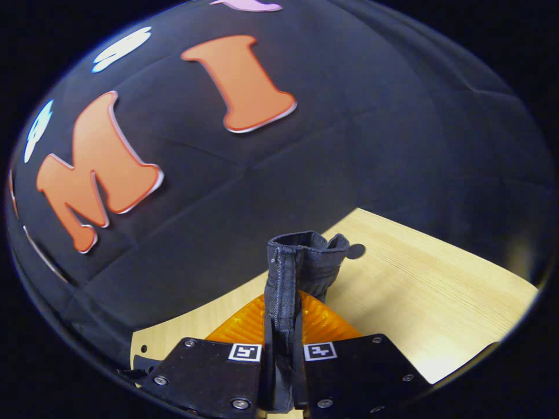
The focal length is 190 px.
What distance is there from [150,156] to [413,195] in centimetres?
75.0

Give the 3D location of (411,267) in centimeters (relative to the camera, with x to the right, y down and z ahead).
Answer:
(23.3, 11.3, 25.2)

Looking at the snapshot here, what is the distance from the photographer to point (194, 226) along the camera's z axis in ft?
1.315

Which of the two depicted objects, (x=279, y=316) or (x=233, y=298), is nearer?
(x=279, y=316)

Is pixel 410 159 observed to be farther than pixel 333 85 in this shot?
Yes

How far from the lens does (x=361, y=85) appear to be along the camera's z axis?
16.08 inches

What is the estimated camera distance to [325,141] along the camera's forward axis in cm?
46.0

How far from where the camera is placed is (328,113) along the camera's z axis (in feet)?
1.398

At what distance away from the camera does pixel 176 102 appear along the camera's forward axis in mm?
285

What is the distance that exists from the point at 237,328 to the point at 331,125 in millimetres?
519

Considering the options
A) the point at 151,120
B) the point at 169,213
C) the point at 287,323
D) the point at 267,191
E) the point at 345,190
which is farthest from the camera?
the point at 345,190

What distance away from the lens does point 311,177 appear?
0.490 meters

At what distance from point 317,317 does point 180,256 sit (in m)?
0.416

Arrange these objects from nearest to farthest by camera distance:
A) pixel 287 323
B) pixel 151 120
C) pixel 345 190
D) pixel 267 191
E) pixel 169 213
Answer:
1. pixel 287 323
2. pixel 151 120
3. pixel 169 213
4. pixel 267 191
5. pixel 345 190

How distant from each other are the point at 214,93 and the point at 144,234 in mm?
393

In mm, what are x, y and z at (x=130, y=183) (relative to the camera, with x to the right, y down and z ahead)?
(-311, -66, 295)

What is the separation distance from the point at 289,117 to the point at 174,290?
596 mm

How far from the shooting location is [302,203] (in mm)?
508

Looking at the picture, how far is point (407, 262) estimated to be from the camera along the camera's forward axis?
26.6 cm

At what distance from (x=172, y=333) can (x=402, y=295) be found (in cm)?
54.6

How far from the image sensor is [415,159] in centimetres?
46.7

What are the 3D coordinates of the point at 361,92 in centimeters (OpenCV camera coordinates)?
(25.1, -40.7, 42.1)
